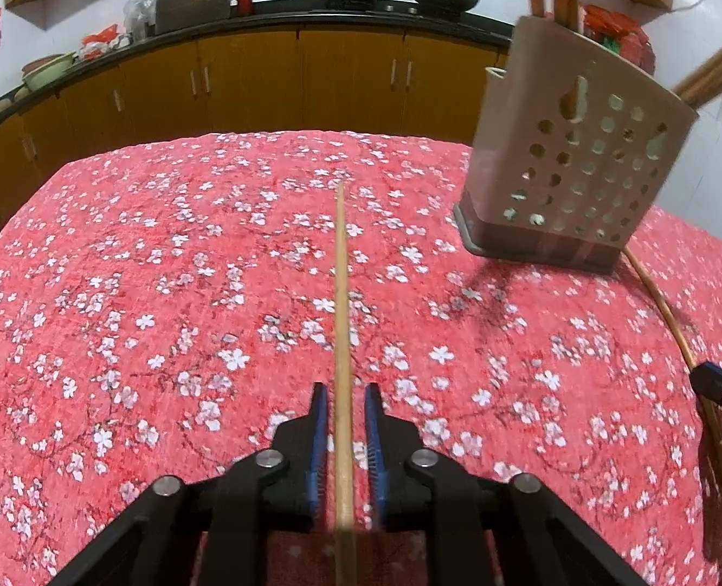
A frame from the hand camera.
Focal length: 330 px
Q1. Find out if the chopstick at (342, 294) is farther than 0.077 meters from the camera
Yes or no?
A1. yes

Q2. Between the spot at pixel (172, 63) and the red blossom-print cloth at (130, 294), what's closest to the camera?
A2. It looks like the red blossom-print cloth at (130, 294) is nearer.

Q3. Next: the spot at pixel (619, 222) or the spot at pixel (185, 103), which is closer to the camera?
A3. The spot at pixel (619, 222) sits closer.

